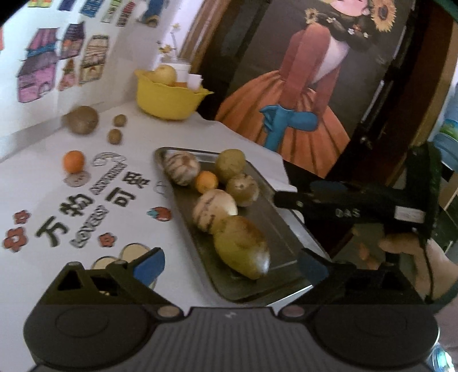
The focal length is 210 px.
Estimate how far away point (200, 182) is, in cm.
30.4
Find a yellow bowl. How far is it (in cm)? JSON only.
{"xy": [163, 101], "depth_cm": 44.5}
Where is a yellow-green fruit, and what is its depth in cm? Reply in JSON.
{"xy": [240, 244], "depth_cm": 20.1}
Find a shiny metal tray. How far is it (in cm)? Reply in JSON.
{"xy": [283, 279], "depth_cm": 23.8}
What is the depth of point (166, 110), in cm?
46.9
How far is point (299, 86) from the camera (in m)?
0.75
